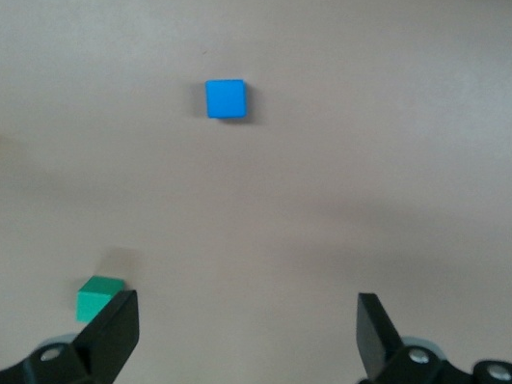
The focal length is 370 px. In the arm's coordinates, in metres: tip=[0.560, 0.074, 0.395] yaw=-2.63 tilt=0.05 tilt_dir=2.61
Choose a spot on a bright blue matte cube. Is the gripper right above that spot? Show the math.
Bright blue matte cube: pixel (226, 95)
Where the gripper would land: (260, 164)
Offset right in the image ≈ -0.043 m
Offset up in the image ≈ 0.102 m
Image right, in the arm's axes = (cos(yaw), sin(yaw)) = (cos(-2.63), sin(-2.63)) = (-0.872, -0.490)
Image up, in the arm's axes = (-sin(yaw), cos(yaw)) = (0.490, -0.872)
Move = offset right × image right + offset up × image up = -0.043 × (-0.872, -0.490) + 0.102 × (0.490, -0.872) = (0.087, -0.068) m
Goal = tip + move = (0.560, 0.074) + (0.087, -0.068) = (0.647, 0.006) m
Distance to move = √(0.087² + (-0.068)²) = 0.110 m
Lined up (within 0.02 m)? 0.110 ≥ 0.02, so no
